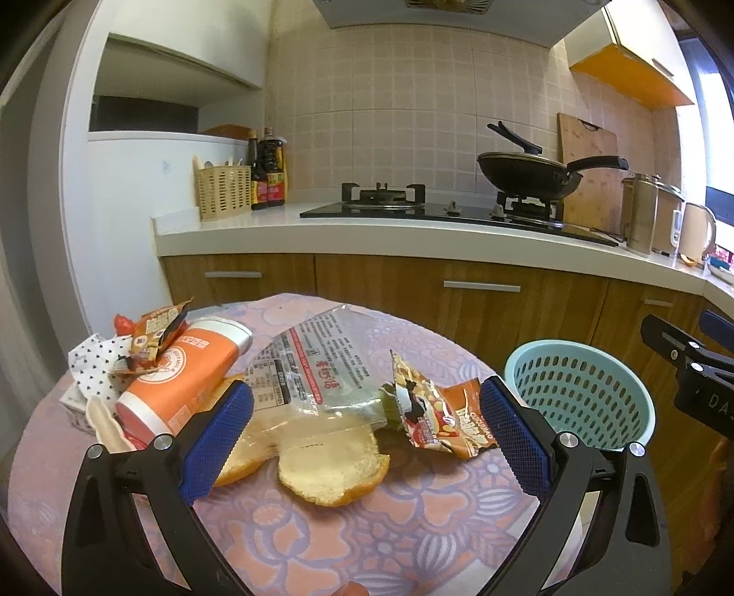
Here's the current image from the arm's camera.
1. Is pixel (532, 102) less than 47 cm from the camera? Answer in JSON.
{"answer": false}
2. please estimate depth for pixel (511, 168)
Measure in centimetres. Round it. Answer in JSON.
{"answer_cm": 56}
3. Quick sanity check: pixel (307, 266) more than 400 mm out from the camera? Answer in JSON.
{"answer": true}
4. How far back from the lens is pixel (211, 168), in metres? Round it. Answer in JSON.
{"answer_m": 0.58}
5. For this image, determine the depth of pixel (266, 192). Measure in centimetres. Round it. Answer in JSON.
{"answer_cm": 82}
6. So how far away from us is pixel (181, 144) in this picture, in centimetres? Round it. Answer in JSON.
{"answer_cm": 52}
